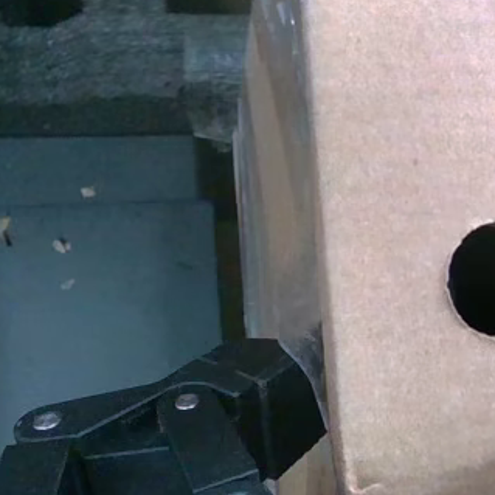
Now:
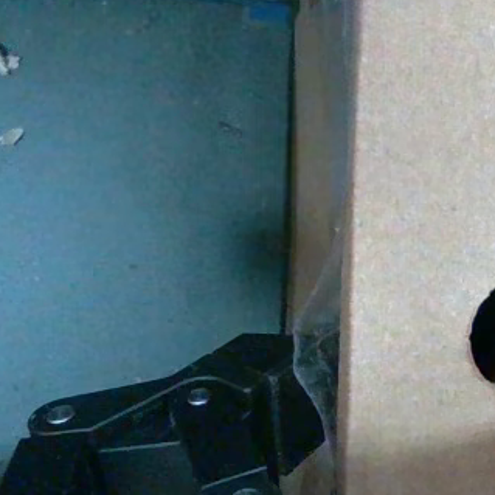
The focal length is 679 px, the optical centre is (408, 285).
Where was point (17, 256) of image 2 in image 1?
[74, 348]
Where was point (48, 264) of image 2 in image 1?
[91, 350]
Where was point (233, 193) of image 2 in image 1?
[189, 301]
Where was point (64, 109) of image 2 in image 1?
[95, 267]
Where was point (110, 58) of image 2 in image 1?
[117, 238]
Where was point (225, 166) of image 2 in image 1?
[183, 287]
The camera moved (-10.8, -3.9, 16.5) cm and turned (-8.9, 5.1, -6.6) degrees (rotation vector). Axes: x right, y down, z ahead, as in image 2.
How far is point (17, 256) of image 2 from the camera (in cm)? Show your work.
Match in image 1: (74, 348)
Lens distortion: small
Corrected for the turn = (74, 348) rotated by (8.9, -5.1, 6.6) degrees = (-5, 198)
Disparity in y = 198 - 256 = -58 px
Pixels from centre = 198 - 285 = -87 px
Depth = (focal length · move down - pixels from centre · move ahead) / disparity = (679 · (-3.9) - (-87) · 16.5) / (-58) = (-2648.1 - (-1435.5)) / (-58) = -1212.6 / (-58) = 20.9 cm
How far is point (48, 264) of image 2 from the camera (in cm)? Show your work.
Match in image 1: (91, 350)
Lens distortion: small
Corrected for the turn = (91, 350) rotated by (8.9, -5.1, 6.6) degrees = (14, 203)
Disparity in y = 203 - 264 = -61 px
Pixels from centre = 203 - 285 = -82 px
Depth = (focal length · move down - pixels from centre · move ahead) / disparity = (679 · (-3.9) - (-82) · 16.5) / (-61) = (-2648.1 - (-1353)) / (-61) = -1295.1 / (-61) = 21.2 cm
